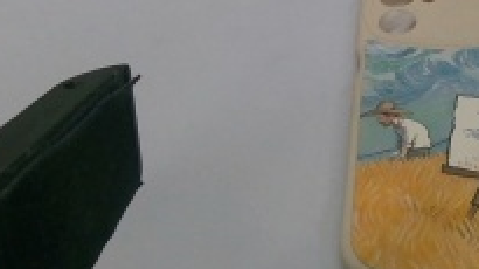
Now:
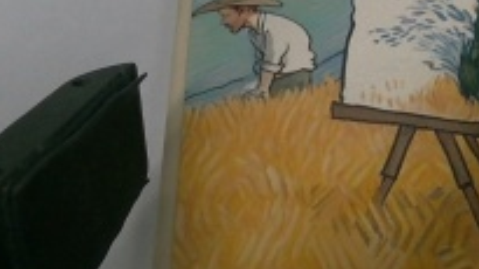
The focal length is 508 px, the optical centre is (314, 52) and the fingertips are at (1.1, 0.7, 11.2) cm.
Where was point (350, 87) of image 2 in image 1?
[452, 157]
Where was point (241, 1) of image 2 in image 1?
[389, 110]
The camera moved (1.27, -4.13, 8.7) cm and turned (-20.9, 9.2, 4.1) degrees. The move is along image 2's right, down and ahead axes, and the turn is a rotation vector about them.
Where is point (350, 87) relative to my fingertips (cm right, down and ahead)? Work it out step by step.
In image 1: (452, 157)
Lens distortion: small
Corrected for the turn = (452, 157) rotated by (20.9, -9.2, -4.1) degrees = (366, -38)
Disparity in y = -38 − 87 = -125 px
Pixels from centre = -38 − 52 = -90 px
Depth = (focal length × move down − pixels from centre × move ahead) ÷ disparity = (508 × (-4.13) − (-90) × 8.7) ÷ (-125) = (-2098.04 − (-783)) ÷ (-125) = -1315.04 ÷ (-125) = 10.5 cm
Right of the camera = (x − centre x) × depth ÷ focal length = (350 − 314) × 10.5 ÷ 508 = 0.7 cm
Down from the camera = (y − centre y) × depth ÷ focal length = (87 − 52) × 10.5 ÷ 508 = 0.7 cm
From the fingertips = (right, down, depth) − fingertips = (0.7, 0.7, 10.5) − (1.1, 0.7, 11.2) = (-0.4, 0.0, -0.7) cm
Between the fingers? yes
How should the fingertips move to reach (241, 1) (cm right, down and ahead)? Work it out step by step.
In image 1: (389, 110)
Lens distortion: small
Corrected for the turn = (389, 110) rotated by (20.9, -9.2, -4.1) degrees = (304, -81)
Disparity in y = -81 − 1 = -82 px
Pixels from centre = -81 − 52 = -133 px
Depth = (focal length × move down − pixels from centre × move ahead) ÷ disparity = (508 × (-4.13) − (-133) × 8.7) ÷ (-82) = (-2098.04 − (-1157.1)) ÷ (-82) = -940.94 ÷ (-82) = 11.5 cm
Right of the camera = (x − centre x) × depth ÷ focal length = (241 − 314) × 11.5 ÷ 508 = -1.7 cm
Down from the camera = (y − centre y) × depth ÷ focal length = (1 − 52) × 11.5 ÷ 508 = -1.2 cm
From the fingertips = (right, down, depth) − fingertips = (-1.7, -1.2, 11.5) − (1.1, 0.7, 11.2) = (-2.8, -1.9, 0.3) cm
Between the fingers? maybe
